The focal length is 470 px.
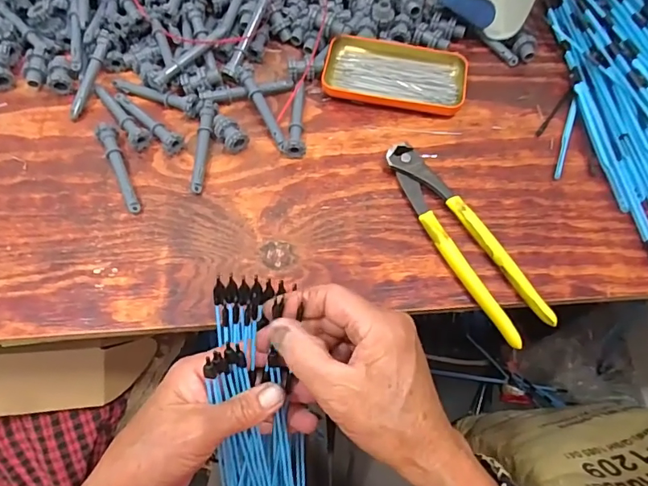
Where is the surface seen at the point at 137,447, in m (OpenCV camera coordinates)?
(-0.112, 0.123, 0.281)

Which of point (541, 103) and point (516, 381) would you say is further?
point (516, 381)

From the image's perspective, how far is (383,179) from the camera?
1.471 feet

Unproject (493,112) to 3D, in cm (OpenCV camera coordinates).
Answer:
(17.9, -13.8, 49.5)

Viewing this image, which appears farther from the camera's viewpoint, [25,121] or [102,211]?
[25,121]

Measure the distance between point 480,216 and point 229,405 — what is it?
0.903ft

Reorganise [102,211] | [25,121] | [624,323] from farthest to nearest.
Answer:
[624,323], [25,121], [102,211]

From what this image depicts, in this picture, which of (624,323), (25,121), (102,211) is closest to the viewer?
(102,211)

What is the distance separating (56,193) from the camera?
0.435 meters

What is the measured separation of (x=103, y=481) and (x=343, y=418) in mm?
150

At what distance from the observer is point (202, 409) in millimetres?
295

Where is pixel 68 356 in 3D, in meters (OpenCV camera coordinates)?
(-0.308, 0.136, 0.564)

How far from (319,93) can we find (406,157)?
12.8 centimetres

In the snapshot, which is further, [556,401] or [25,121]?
[556,401]

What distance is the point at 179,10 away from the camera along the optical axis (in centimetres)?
50.0

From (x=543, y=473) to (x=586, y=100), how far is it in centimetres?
55.3

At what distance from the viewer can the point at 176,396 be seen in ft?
0.987

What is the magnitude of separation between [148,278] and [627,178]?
458mm

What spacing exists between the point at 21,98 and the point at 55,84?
45 mm

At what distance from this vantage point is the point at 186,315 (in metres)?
0.385

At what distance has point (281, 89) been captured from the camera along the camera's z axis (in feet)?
1.595

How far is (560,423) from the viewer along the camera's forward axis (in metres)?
0.874

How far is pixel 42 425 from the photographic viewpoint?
1.969 feet
